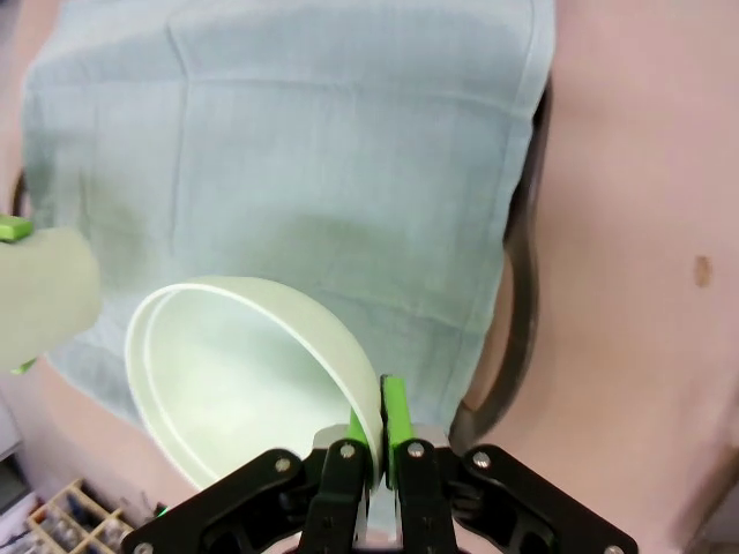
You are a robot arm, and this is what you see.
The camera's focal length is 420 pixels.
Prompt: depth of the point at (308, 402)
Reply in plain English.
Response: It's roughly 168 millimetres from the lens.

Prompt: The point at (621, 374) — depth? Reply in plain English.
Response: Around 194 millimetres.

Prompt: Does the gap between the lens and the point at (514, 263) exceed 400 millimetres?
Response: No

Prompt: Which of the point at (56, 25) and the point at (635, 167) is at the greater distance from the camera? Reply in plain English.
Response: The more distant is the point at (56, 25).

Prompt: Give me the depth of the point at (216, 159). Reply in plain English.
Response: 224 millimetres or so.

Prompt: How far into the scene is the point at (671, 523), counting from the camera? Reply in plain English.
Response: It's roughly 206 millimetres from the lens.

Prompt: Please give distance of the point at (216, 159) from the point at (671, 523). Reply in plain English.
Response: Around 385 millimetres, point to point.

